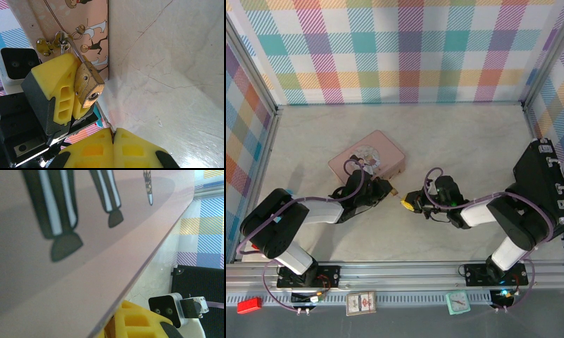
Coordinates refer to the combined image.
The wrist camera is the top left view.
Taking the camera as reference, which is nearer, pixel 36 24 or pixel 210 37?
pixel 210 37

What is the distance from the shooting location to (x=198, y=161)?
0.110m

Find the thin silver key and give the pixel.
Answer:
[104,117]

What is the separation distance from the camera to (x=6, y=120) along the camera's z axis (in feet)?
0.419

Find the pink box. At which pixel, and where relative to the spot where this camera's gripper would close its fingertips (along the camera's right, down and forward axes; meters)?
(89, 24), offset (-0.025, -0.101, 0.059)

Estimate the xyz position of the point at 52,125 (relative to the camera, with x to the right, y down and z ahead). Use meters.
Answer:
(-0.050, 0.035, 0.119)

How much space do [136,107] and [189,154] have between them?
8.3 cm

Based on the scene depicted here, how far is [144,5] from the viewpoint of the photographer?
100 millimetres

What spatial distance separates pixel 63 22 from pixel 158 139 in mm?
165

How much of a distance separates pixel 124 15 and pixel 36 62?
13.1 centimetres

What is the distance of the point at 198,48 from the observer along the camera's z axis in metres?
0.075

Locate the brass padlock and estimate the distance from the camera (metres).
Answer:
[86,84], 0.103 metres

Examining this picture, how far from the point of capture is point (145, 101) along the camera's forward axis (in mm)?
154

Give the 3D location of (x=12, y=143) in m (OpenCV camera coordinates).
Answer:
(-0.089, 0.053, 0.123)

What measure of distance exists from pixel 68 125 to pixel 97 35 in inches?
4.27

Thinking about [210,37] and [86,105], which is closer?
[210,37]

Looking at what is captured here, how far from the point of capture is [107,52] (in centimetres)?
19.4

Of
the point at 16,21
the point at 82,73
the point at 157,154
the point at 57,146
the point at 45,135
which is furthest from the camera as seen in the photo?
the point at 16,21

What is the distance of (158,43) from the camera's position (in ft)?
0.333

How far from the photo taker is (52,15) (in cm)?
12.7
